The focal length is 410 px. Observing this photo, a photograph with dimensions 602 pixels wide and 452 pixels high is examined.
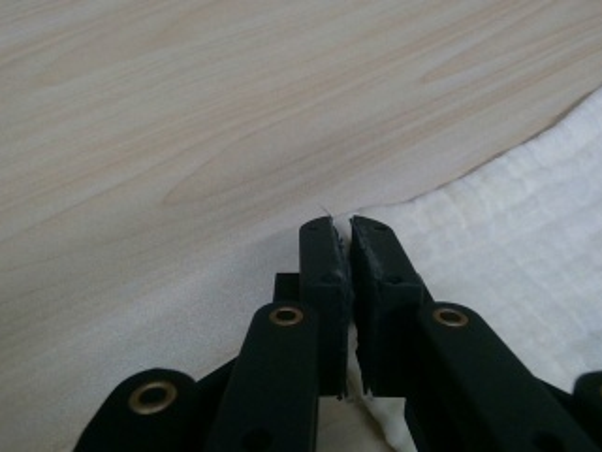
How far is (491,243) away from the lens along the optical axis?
121mm

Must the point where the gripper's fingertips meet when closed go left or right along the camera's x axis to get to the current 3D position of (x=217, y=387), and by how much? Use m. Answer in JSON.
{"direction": "left", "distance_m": 0.025}

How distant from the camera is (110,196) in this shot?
12.6 cm

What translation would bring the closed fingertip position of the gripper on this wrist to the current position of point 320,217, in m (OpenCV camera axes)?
(-0.005, -0.010, 0.010)

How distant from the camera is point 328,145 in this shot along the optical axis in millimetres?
136

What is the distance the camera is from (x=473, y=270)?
0.384 ft

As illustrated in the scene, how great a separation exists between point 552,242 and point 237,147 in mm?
102

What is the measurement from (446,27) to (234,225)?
11.9 cm

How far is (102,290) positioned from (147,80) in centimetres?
7.8

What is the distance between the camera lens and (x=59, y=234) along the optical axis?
120 mm

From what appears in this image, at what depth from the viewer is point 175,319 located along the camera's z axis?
11.0 centimetres

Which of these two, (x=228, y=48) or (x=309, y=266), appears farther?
(x=228, y=48)

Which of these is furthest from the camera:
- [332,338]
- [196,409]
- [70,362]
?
[70,362]

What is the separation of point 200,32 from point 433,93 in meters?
0.092

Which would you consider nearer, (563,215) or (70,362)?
(70,362)

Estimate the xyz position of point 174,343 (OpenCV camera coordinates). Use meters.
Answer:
(-0.033, 0.031, 0.107)

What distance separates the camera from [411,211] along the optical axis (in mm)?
125

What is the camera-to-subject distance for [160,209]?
0.408 ft

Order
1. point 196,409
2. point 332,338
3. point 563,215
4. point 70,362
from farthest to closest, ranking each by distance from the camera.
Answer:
point 563,215 → point 70,362 → point 332,338 → point 196,409

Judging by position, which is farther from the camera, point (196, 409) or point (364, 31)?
point (364, 31)

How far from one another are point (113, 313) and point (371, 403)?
0.071 m

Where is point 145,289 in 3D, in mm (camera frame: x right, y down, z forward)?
(-43, 17, 114)

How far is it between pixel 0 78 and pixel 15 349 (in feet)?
0.328

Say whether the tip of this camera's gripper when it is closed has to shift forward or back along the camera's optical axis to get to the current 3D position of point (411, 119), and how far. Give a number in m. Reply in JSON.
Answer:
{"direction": "forward", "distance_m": 0.028}

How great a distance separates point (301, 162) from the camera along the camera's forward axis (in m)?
0.133

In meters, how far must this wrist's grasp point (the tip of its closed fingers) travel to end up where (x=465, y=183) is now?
0.049

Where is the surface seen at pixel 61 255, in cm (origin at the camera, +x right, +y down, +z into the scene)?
(-6.9, 0.8, 11.8)
